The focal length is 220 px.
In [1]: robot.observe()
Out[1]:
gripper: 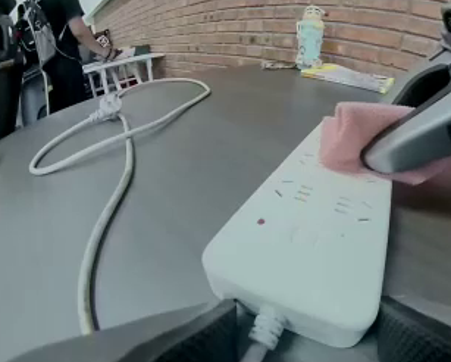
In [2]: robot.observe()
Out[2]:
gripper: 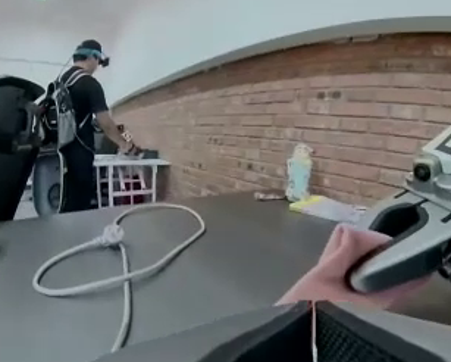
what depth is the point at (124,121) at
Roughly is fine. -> 140 inches.
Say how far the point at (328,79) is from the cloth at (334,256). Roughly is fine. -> 36 inches.
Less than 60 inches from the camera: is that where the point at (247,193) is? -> Yes.
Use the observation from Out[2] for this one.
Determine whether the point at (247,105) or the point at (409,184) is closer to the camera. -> The point at (409,184).
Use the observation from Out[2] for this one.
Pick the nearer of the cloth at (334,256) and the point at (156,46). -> The cloth at (334,256).
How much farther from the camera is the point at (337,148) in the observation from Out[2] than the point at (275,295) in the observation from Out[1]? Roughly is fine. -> 28 inches.
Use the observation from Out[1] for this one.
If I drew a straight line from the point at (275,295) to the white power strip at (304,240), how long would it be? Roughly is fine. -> 1 inch.
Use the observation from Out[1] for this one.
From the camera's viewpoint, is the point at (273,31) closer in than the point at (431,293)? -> No.
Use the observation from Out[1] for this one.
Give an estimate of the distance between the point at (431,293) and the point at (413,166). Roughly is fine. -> 3 inches.
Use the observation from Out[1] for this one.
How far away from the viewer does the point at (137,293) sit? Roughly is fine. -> 5 inches.
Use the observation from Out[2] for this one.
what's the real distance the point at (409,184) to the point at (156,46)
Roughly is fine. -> 99 inches.
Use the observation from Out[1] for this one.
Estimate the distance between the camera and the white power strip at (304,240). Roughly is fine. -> 4 inches.
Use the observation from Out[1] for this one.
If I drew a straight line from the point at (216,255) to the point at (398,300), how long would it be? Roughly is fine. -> 3 inches.
